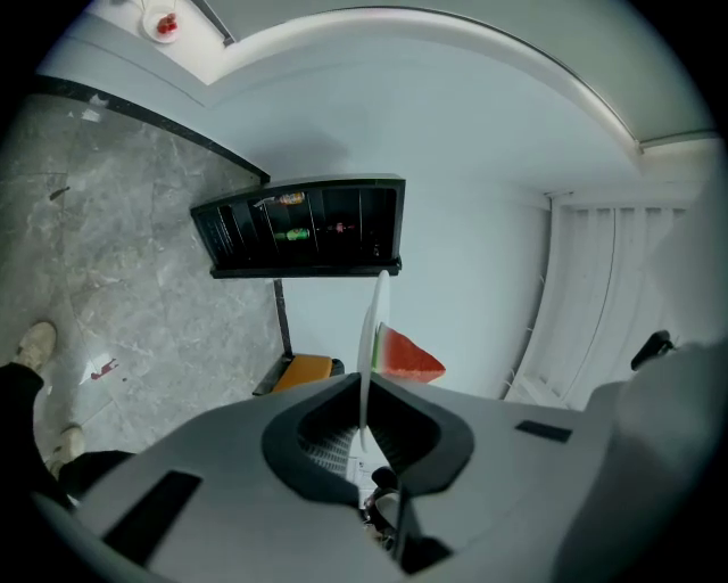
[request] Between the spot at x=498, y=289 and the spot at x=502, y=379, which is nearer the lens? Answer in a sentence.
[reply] The spot at x=498, y=289 is closer to the camera.
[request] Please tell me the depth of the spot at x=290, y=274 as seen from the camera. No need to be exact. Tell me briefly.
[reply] About 0.8 metres from the camera.
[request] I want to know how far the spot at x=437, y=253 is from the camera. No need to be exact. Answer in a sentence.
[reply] That's 1.3 metres.
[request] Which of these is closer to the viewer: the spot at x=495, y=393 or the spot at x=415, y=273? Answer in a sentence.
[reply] The spot at x=415, y=273 is nearer.
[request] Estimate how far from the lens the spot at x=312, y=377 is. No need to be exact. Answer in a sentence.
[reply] That's 1.4 metres.
